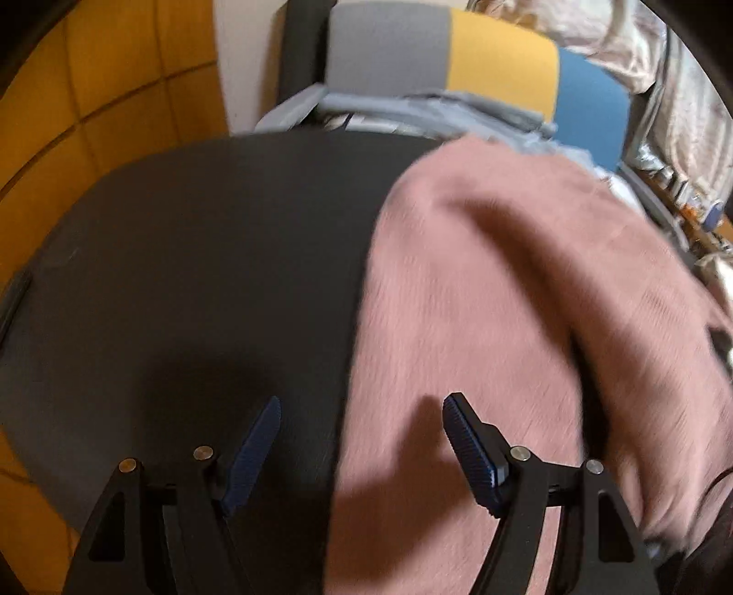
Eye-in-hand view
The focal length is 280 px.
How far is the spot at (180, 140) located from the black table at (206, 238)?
103.4cm
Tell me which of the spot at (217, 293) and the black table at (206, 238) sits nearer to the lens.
The spot at (217, 293)
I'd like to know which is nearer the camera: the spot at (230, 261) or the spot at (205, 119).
The spot at (230, 261)
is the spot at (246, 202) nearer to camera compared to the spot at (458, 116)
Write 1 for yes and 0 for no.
1
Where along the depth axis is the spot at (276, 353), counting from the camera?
17.3cm
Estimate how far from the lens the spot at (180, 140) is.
80.3cm
